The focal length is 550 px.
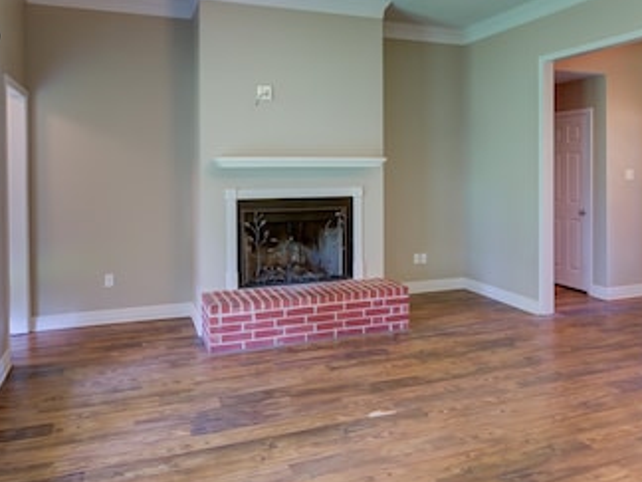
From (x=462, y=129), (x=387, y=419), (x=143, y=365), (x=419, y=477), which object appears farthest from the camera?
(x=462, y=129)

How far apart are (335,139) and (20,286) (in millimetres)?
2842

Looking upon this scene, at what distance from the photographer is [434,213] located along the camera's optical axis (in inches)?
232

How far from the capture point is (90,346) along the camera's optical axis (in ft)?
14.5

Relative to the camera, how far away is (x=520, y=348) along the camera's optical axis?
4204 millimetres

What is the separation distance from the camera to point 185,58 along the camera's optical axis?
4.86 metres

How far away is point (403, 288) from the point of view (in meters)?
4.66

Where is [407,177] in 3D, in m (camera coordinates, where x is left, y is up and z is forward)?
(-0.93, 0.70, 5.73)

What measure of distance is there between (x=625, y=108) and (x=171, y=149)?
464 centimetres

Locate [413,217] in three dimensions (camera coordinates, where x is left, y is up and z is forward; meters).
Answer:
(-1.00, 0.28, 5.82)

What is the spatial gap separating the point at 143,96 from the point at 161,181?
0.77 m

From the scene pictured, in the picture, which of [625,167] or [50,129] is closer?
[50,129]

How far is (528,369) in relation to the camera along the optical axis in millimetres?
3771

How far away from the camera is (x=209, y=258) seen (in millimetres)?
4610

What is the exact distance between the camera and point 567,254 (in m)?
6.22

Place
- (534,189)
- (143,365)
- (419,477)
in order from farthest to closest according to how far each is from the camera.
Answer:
1. (534,189)
2. (143,365)
3. (419,477)

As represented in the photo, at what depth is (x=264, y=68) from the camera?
176 inches

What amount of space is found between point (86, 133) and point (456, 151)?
3.70 meters

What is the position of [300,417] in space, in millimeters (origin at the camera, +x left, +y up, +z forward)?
(102, -941, 3168)

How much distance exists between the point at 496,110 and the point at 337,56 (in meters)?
1.81

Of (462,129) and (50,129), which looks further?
(462,129)

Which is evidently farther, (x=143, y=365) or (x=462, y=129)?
(x=462, y=129)

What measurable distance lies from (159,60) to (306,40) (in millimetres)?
1334
